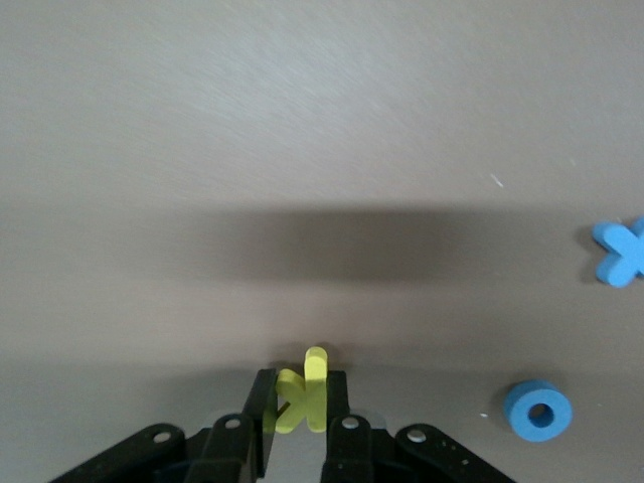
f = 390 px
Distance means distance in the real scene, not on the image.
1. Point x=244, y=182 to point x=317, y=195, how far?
2.8cm.
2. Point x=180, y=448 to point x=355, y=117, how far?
12.0cm.
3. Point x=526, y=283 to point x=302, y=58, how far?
12.0cm.
